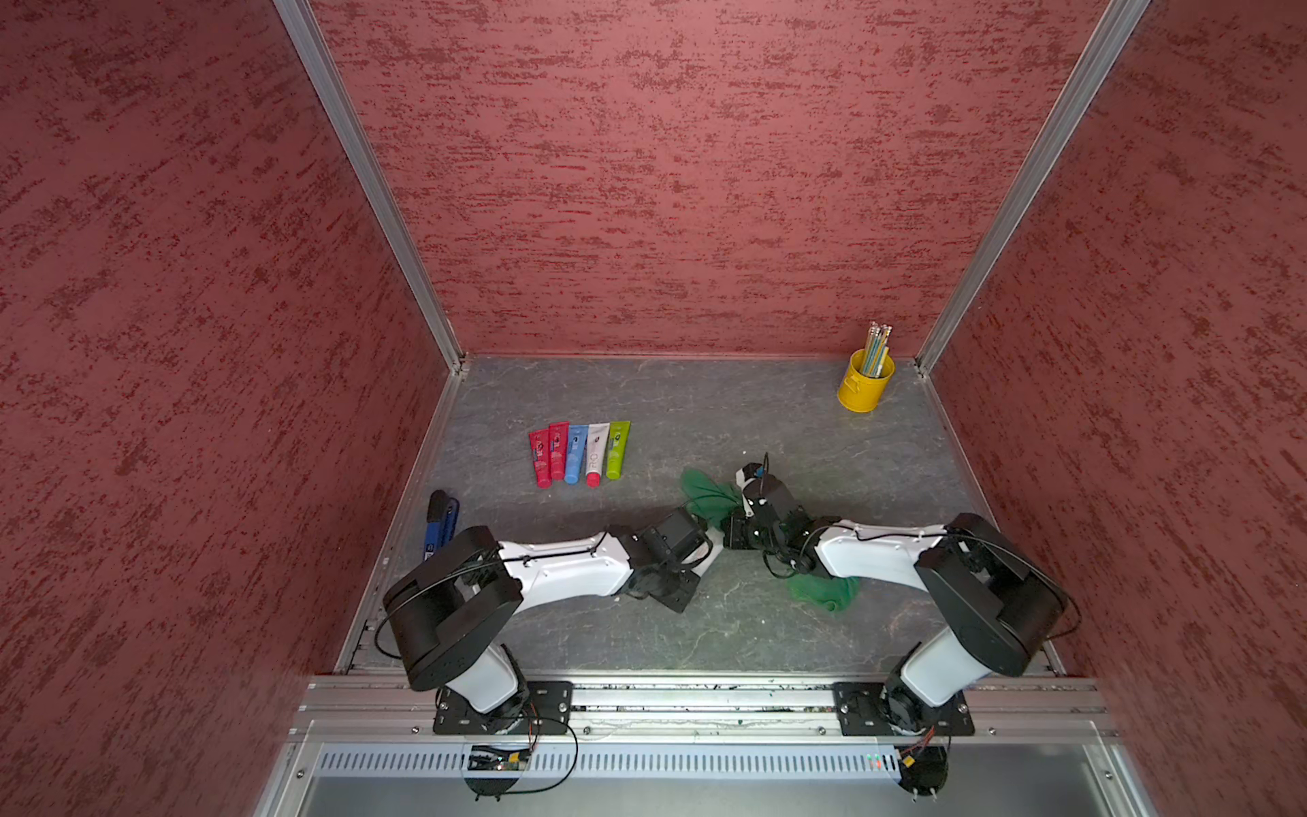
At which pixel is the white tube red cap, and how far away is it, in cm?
(598, 434), 107.5 cm
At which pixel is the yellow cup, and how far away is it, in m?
(860, 392), 1.071 m
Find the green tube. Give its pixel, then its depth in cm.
(619, 431), 107.8 cm
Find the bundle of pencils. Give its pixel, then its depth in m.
(872, 362), 1.081 m
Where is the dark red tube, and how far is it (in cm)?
(540, 448), 104.7 cm
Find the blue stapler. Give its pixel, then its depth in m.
(442, 513), 0.933 m
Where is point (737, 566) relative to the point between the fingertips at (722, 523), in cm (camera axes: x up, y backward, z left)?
-6.9, 3.4, -2.4
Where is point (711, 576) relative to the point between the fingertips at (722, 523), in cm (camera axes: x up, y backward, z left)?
-8.4, 4.5, 2.4
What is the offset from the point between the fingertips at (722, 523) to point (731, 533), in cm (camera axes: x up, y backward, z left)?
1.0, 10.9, -0.3
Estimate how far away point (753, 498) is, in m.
0.740
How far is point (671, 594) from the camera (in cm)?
76.8
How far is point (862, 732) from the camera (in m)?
0.735
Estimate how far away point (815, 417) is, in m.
1.130
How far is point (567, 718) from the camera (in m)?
0.743
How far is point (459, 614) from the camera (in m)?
0.445
